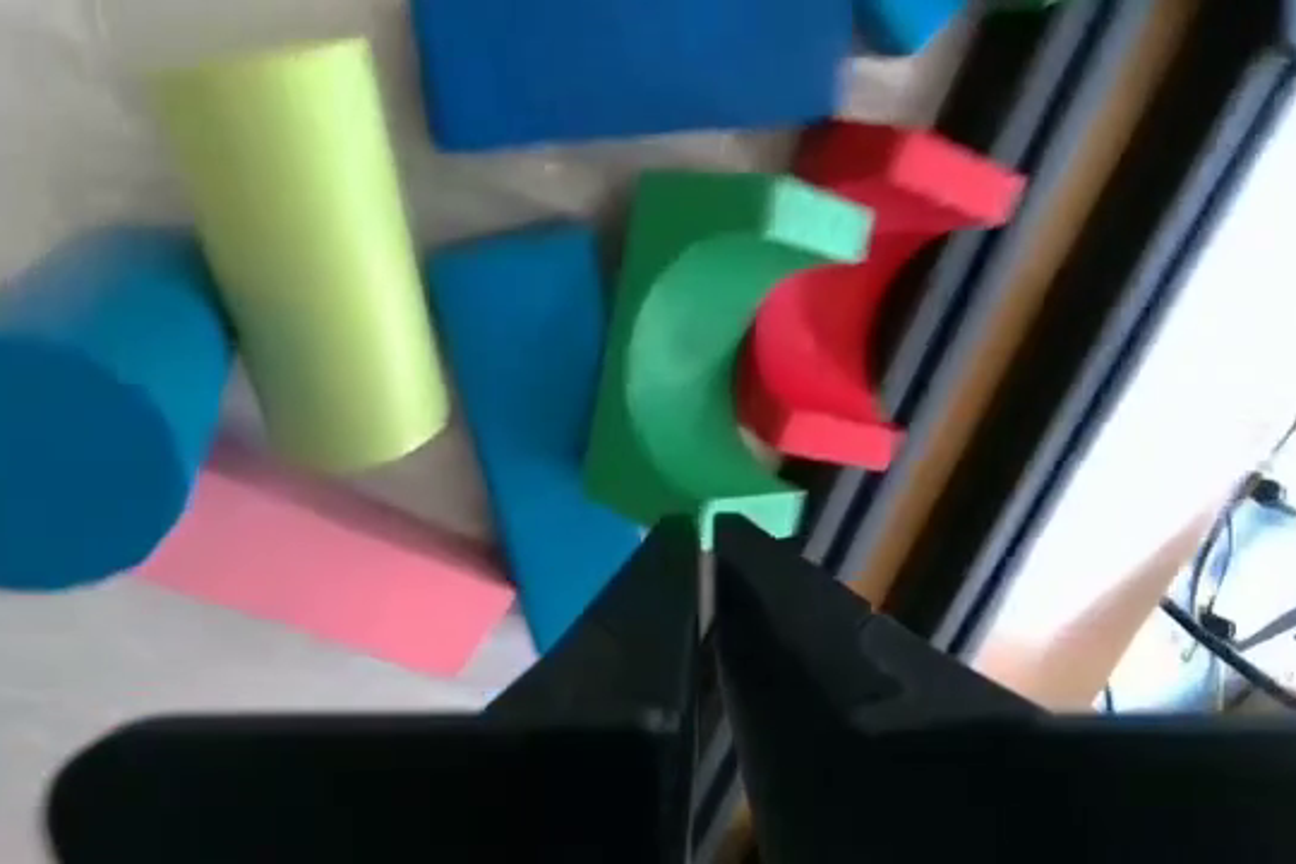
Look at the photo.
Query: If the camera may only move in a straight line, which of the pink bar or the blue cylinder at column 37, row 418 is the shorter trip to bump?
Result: The blue cylinder
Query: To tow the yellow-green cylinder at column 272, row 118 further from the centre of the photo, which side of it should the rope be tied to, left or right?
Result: Left
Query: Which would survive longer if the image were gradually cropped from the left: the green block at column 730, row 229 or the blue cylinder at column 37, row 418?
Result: The green block
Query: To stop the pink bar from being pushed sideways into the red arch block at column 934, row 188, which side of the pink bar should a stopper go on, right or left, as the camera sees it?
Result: Right
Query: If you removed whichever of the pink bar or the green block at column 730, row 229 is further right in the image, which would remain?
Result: The pink bar
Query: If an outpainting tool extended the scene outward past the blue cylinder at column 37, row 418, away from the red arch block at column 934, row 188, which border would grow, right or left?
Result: Left
